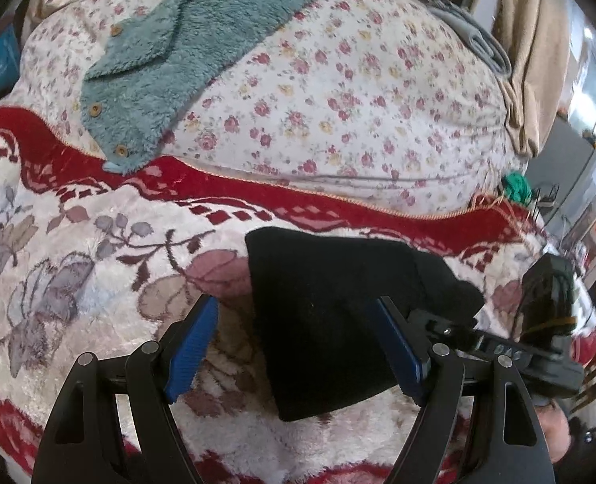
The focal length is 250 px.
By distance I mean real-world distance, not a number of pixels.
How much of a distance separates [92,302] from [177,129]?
1.058 ft

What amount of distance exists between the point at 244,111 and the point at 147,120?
168mm

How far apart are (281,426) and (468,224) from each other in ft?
1.900

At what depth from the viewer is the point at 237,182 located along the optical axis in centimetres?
39.5

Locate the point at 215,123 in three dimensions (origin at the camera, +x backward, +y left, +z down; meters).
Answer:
(-0.367, 0.140, -0.202)

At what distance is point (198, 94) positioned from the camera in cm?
34.5

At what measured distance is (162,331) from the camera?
162 millimetres

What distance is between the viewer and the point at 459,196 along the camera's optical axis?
517mm

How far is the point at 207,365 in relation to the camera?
15.8cm

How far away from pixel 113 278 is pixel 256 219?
191 millimetres

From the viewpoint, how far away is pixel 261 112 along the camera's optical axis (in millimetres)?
380

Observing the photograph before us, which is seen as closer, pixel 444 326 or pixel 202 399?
pixel 202 399

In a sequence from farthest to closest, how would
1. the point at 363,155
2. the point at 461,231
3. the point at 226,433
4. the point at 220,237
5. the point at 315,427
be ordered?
1. the point at 461,231
2. the point at 363,155
3. the point at 220,237
4. the point at 315,427
5. the point at 226,433

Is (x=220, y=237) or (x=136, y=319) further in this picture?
(x=220, y=237)

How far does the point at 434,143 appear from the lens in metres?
0.485

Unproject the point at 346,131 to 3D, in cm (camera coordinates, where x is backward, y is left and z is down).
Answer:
(-42.1, -9.1, -20.7)

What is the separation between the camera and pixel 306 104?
0.398 meters

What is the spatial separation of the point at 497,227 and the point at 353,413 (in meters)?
0.541

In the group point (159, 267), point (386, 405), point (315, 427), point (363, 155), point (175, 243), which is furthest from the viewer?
point (363, 155)

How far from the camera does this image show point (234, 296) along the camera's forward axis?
0.701 ft

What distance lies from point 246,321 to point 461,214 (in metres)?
0.568

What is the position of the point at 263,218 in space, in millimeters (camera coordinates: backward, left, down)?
(-325, 45, -31)

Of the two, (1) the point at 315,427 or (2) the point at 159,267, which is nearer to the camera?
(1) the point at 315,427
